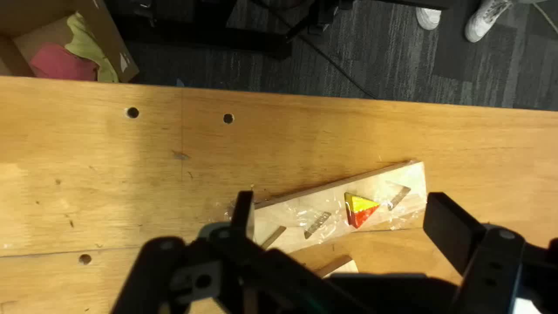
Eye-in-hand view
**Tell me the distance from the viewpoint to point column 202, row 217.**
I'd say 29.9 cm.

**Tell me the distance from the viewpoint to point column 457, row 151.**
I'd say 37.2 cm.

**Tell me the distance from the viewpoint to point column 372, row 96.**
I'd say 128.7 cm.

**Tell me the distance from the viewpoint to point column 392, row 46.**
I'd say 128.7 cm.

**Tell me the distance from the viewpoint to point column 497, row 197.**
I'd say 40.1 cm.

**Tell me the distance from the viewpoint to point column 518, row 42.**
I'd say 146.6 cm.

